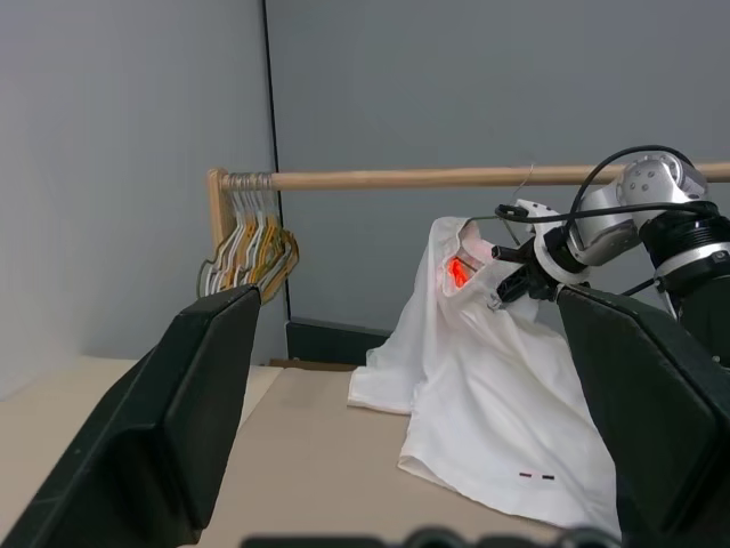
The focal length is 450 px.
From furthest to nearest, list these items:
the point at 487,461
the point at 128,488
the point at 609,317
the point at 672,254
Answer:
the point at 487,461 > the point at 672,254 > the point at 609,317 > the point at 128,488

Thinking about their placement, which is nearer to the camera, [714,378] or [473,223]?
[714,378]

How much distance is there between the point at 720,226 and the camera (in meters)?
0.355

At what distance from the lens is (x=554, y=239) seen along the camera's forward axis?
0.463m

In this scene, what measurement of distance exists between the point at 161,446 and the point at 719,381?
0.079m

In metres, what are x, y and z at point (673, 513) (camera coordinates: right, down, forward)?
(0.047, 0.036, 0.066)

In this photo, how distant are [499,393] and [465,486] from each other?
14.5 centimetres

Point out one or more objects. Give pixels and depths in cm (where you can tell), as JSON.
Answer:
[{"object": "shorts", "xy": [489, 388], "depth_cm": 57.8}, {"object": "wire hanger", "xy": [512, 232]}]

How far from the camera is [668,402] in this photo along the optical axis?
0.219 feet

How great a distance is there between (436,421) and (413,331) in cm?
13.8

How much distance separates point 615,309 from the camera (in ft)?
0.271

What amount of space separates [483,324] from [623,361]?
52.0cm

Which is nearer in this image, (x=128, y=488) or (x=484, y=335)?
(x=128, y=488)

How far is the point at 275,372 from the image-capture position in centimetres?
73.3

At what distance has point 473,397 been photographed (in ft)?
1.912

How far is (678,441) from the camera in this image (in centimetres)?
6.5

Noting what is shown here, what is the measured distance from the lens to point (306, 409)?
0.624m

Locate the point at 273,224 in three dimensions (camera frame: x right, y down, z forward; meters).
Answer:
(-0.147, -0.080, 0.735)
